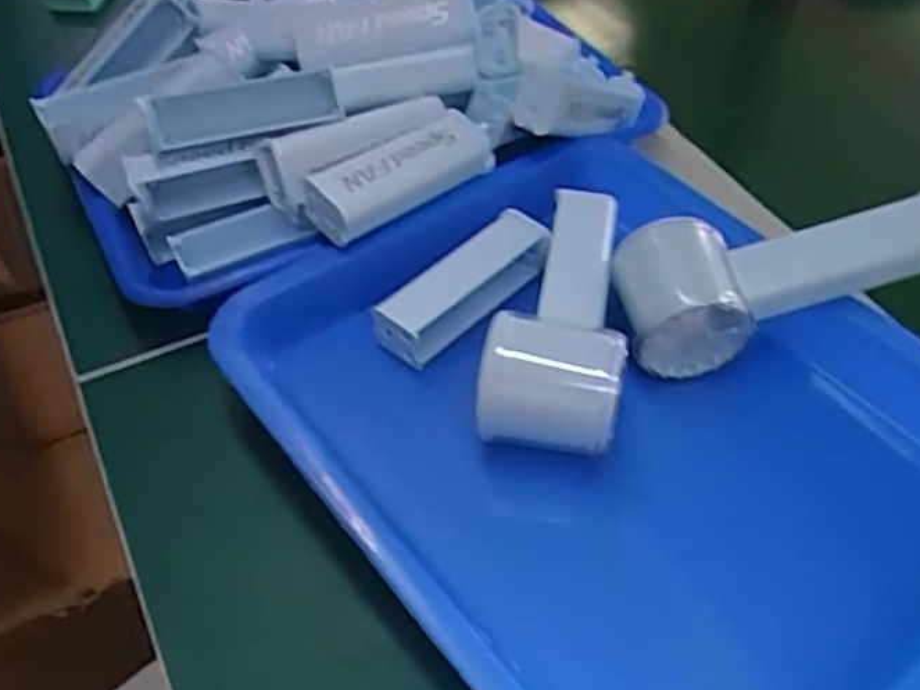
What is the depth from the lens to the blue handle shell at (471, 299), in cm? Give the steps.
Opposite edges: (385, 347), (541, 223)
True span across the line of sight ~ 10.1 cm
Apparent span = sqrt((541 - 385)**2 + (347 - 223)**2) = 199 px
Focal length ~ 840 px
Depth = focal length * true span / apparent span = 840 * 10.1 / 199 = 42.6 cm
